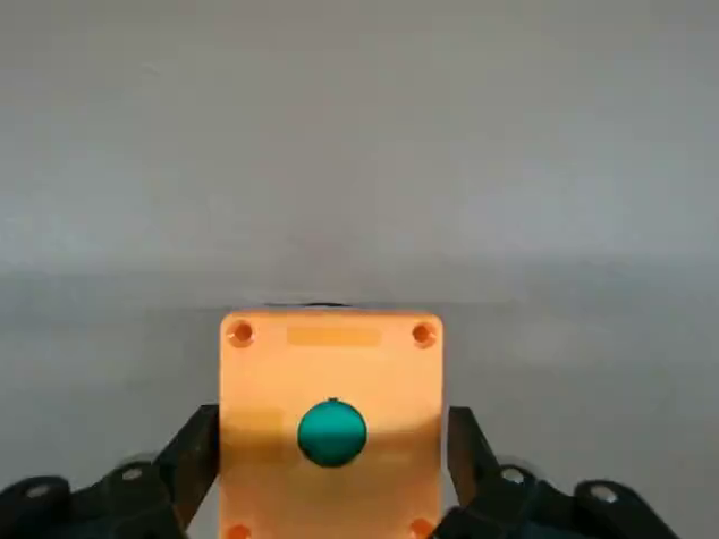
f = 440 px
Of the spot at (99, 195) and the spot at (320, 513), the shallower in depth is the spot at (320, 513).
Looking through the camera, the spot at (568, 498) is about 0.099 metres away.
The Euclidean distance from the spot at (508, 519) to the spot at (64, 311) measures 0.208 metres.
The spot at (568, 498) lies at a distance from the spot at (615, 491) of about 0.012 metres.
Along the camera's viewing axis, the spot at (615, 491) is 0.091 metres out.
